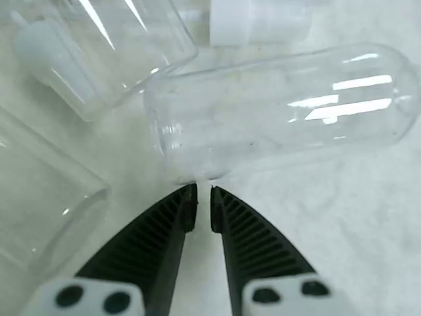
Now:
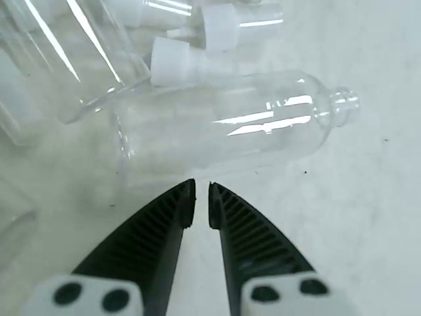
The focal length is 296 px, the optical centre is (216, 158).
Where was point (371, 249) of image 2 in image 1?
out of view
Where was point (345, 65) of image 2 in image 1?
out of view
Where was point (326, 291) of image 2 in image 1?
on the gripper
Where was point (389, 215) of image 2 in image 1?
out of view
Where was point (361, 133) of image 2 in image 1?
out of view
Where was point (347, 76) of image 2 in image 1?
out of view
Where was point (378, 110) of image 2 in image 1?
out of view
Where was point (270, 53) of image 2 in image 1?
out of view
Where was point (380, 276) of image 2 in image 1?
out of view
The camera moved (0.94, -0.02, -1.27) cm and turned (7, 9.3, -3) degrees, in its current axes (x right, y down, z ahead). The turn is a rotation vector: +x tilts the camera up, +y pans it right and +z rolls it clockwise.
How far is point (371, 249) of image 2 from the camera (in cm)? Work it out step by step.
Match in image 1: out of view, so can't triangulate
Depth by eye ~ 18.0 cm
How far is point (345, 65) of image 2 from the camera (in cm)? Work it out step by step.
Match in image 1: out of view, so can't triangulate
Depth by eye ~ 18.7 cm
